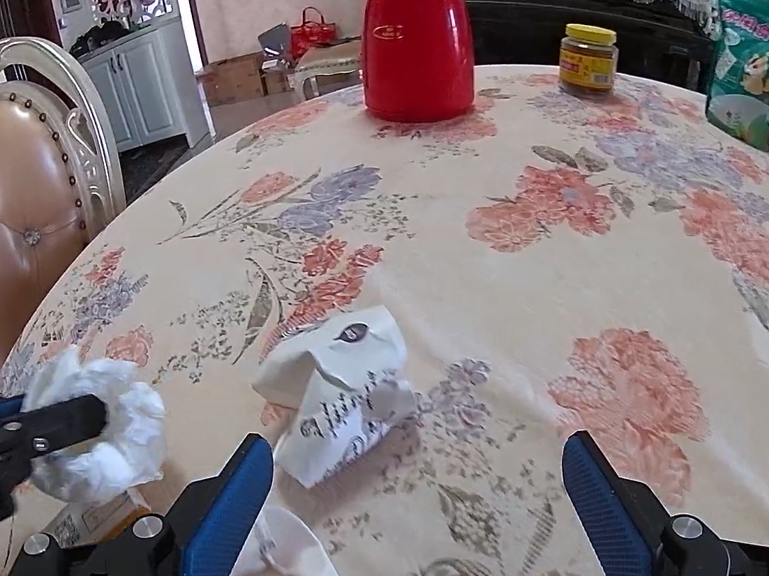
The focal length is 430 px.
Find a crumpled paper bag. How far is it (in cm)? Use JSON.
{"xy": [345, 392], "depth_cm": 16.6}
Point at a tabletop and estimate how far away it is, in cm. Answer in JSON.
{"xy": [554, 287], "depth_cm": 26.2}
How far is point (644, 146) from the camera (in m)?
0.42
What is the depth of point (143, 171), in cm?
234.9
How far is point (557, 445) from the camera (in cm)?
19.0
